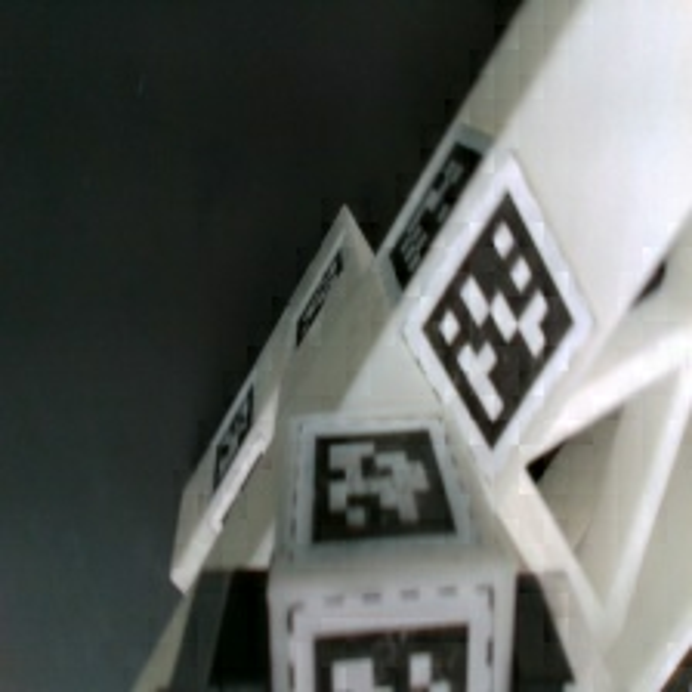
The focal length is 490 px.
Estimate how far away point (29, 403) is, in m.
0.187
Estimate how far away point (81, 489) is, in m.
0.194
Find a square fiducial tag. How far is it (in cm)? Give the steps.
Pixel: (498, 319)
Opposite edges: (417, 356), (569, 280)
Size in pixels = sqrt((569 - 417)^2 + (356 - 280)^2) = 170 px
True size ≈ 3.2 cm
Distance = focal length * true size / size in pixels = 490 * 3.2 / 170 = 9.2 cm
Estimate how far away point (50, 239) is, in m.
0.177
